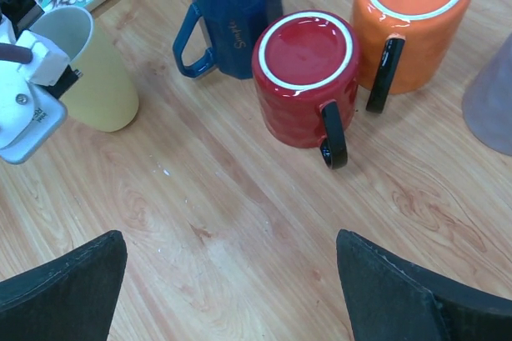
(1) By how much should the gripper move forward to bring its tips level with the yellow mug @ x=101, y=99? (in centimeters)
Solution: 19.8 centimeters.
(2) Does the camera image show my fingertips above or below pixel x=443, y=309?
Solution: Above.
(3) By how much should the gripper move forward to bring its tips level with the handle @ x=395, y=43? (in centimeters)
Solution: 17.6 centimeters.
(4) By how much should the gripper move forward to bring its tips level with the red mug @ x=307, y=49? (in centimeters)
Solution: 17.7 centimeters.
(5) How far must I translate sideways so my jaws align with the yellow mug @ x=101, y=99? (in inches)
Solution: Left 4.5 inches.
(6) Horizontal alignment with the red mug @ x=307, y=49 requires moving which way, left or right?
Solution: Right.
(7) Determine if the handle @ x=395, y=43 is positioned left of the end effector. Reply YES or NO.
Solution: NO.
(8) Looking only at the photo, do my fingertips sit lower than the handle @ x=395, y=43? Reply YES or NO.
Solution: YES.
